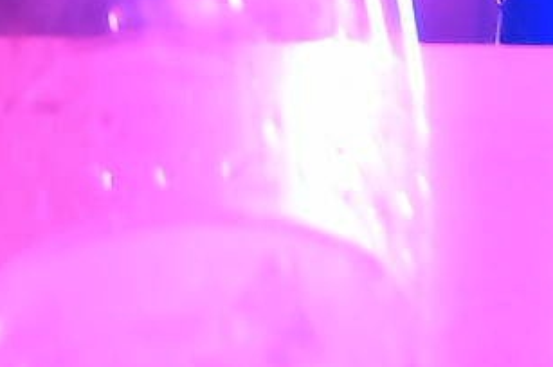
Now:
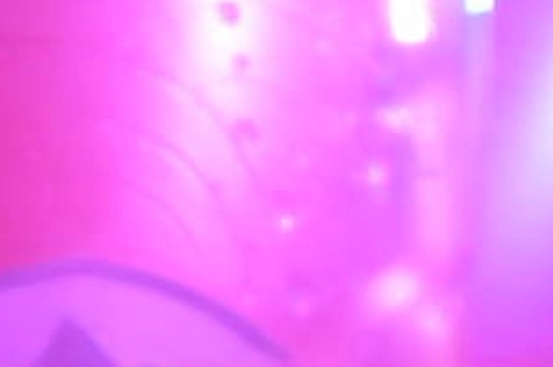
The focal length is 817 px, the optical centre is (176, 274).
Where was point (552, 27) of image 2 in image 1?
out of view
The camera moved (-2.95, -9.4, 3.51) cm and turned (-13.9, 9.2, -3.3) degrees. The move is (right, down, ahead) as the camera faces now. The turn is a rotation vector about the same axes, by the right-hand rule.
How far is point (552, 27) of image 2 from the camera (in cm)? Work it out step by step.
Same point in image 1: out of view, so can't triangulate
Depth by eye: about 50.2 cm
